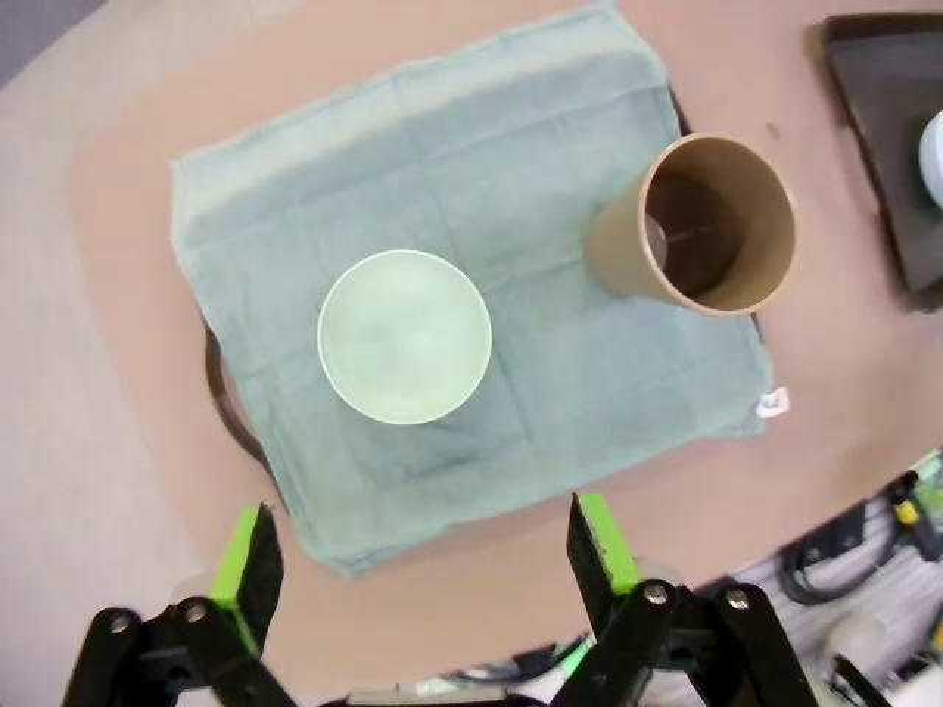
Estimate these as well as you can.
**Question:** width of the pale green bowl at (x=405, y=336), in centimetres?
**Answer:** It's about 12.0 centimetres across.

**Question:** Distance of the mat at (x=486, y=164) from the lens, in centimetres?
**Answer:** Looks like 37.5 centimetres.

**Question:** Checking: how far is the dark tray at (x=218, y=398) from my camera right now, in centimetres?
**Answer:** 38.4 centimetres from the camera.

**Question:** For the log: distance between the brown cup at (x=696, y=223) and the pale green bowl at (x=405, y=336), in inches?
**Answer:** Close to 8.9 inches.

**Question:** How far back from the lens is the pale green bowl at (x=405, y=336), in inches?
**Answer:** I'd say 15.5 inches.

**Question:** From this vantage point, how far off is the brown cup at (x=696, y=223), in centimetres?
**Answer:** About 34.5 centimetres from the camera.

